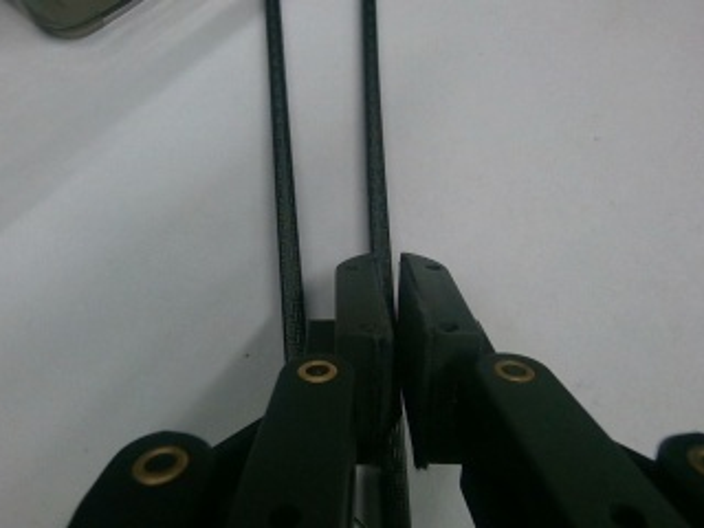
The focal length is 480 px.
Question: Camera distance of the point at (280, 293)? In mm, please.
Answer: 117 mm

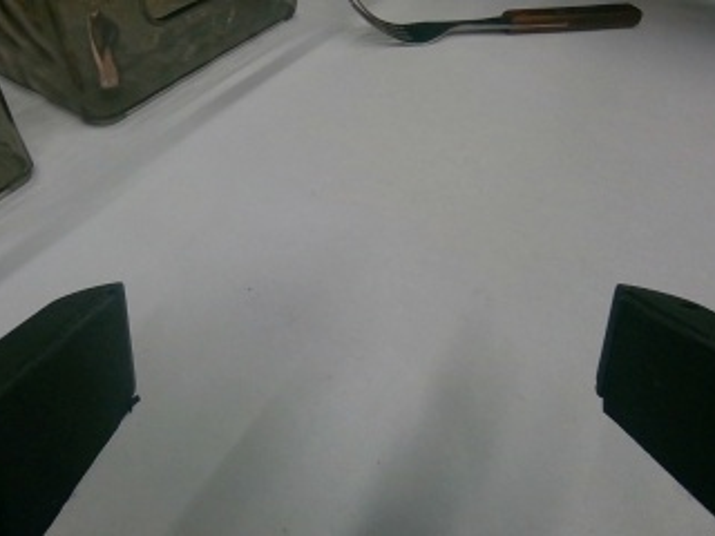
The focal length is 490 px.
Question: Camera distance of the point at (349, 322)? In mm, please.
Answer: 159 mm

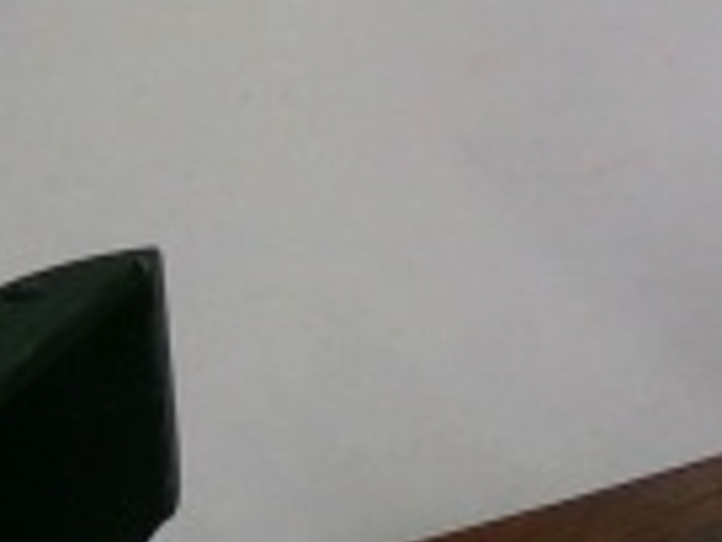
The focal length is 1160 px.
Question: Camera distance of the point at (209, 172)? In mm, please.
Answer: 208 mm

